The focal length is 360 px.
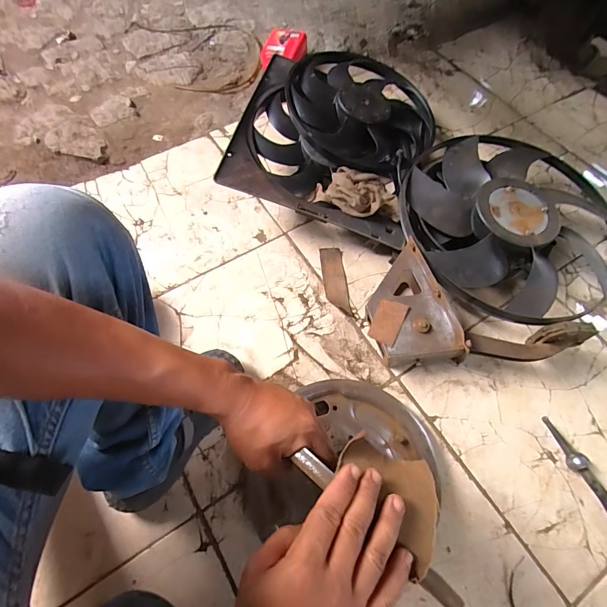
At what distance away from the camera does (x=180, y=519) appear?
0.564 metres

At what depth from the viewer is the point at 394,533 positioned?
27.2cm

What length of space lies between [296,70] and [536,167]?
62.7cm

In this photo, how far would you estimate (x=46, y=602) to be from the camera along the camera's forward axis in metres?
0.505

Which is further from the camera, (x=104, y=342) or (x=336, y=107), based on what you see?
(x=336, y=107)

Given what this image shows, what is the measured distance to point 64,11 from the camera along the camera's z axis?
1.088 m

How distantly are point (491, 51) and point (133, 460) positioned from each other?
4.322 ft

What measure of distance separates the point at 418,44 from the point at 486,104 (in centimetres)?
28.1

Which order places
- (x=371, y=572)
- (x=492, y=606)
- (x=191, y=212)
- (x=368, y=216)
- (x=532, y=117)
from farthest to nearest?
1. (x=532, y=117)
2. (x=191, y=212)
3. (x=368, y=216)
4. (x=492, y=606)
5. (x=371, y=572)

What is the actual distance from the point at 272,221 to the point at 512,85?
77.6 cm

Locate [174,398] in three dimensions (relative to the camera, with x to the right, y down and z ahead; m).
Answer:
(-0.106, 0.078, 0.294)

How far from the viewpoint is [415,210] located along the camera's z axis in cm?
73.7

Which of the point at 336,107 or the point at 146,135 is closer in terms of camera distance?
the point at 336,107

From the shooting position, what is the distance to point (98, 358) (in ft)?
0.881

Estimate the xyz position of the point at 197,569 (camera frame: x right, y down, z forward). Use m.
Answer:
(-0.159, 0.399, 0.537)

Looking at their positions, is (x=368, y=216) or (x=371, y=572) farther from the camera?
(x=368, y=216)

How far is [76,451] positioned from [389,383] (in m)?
0.501

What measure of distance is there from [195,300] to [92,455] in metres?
0.346

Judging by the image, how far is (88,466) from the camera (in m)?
0.454

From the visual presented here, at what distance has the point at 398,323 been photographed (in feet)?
2.140

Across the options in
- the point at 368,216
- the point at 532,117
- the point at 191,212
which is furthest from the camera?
the point at 532,117

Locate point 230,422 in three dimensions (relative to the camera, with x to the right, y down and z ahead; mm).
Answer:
(-64, 104, 313)

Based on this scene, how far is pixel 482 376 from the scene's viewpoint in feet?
2.197
